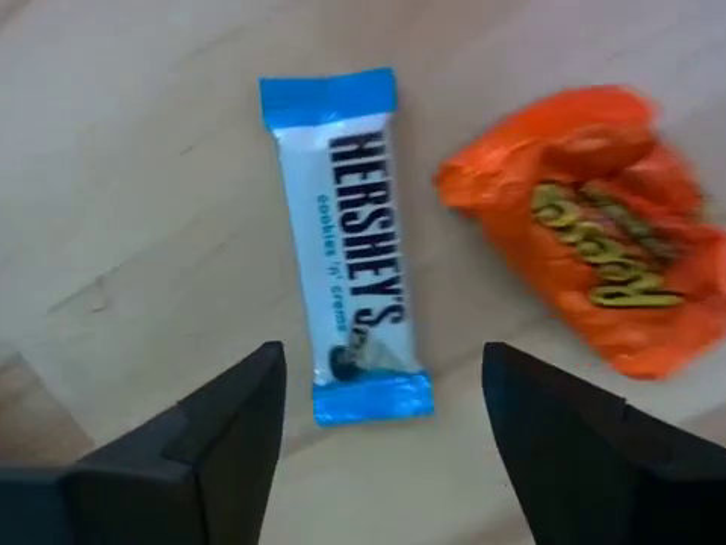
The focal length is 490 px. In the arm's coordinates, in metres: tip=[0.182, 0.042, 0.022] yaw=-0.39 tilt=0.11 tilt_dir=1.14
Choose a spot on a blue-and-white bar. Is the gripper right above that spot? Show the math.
Blue-and-white bar: at (350, 247)
Spot straight below the gripper: (378, 325)
Error right in the image ≈ -0.008 m
Error up in the image ≈ 0.022 m
Image right, in the arm's axes = (cos(yaw), sin(yaw)) = (cos(-0.39), sin(-0.39)) = (0.925, -0.380)
Image up, in the arm's axes = (-sin(yaw), cos(yaw)) = (0.380, 0.925)
Move = error right * image right + error up * image up = -0.008 * (0.925, -0.380) + 0.022 * (0.380, 0.925) = (0.001, 0.023) m
Goal = tip + move = (0.182, 0.042) + (0.001, 0.023) = (0.183, 0.065) m
Distance to move = sqrt(0.001^2 + 0.023^2) = 0.023 m
Lined up (within 0.02 m)? 0.023 >= 0.02, so no
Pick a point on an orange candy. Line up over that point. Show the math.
Orange candy: at (604, 241)
Spot straight below the gripper: (378, 325)
Error right in the image ≈ 0.055 m
Error up in the image ≈ 0.024 m
Image right, in the arm's axes = (cos(yaw), sin(yaw)) = (cos(-0.39), sin(-0.39)) = (0.925, -0.380)
Image up, in the arm's axes = (-sin(yaw), cos(yaw)) = (0.380, 0.925)
Move = error right * image right + error up * image up = 0.055 * (0.925, -0.380) + 0.024 * (0.380, 0.925) = (0.060, 0.001) m
Goal = tip + move = (0.182, 0.042) + (0.060, 0.001) = (0.242, 0.043) m
Distance to move = sqrt(0.060^2 + 0.001^2) = 0.060 m
Lined up to begin with (within 0.02 m)? 0.060 >= 0.02, so no
